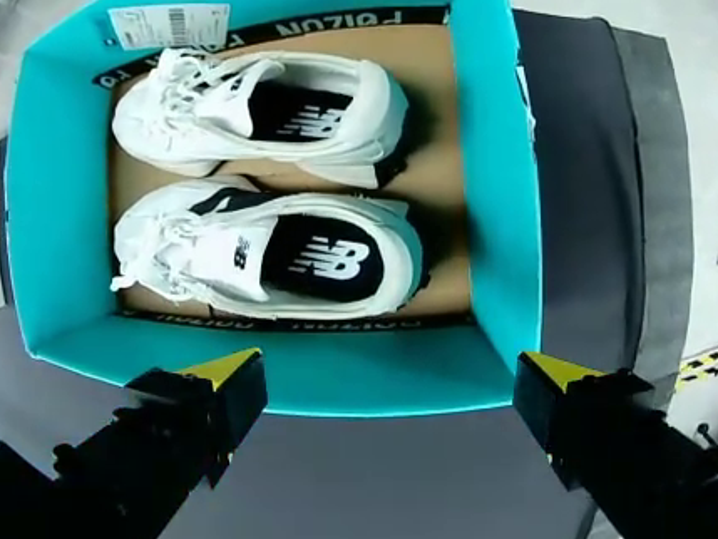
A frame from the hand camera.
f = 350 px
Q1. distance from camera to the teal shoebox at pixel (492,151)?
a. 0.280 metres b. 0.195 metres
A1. b

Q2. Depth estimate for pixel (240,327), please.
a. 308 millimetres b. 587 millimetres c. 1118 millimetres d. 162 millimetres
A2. a

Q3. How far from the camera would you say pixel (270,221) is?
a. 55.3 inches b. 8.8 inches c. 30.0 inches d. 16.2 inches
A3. b

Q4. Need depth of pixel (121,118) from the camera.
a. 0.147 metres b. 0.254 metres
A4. b

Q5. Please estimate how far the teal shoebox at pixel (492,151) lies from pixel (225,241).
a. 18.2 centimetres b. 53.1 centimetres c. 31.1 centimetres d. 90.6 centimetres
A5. a

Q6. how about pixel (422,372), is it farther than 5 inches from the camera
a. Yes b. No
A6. a

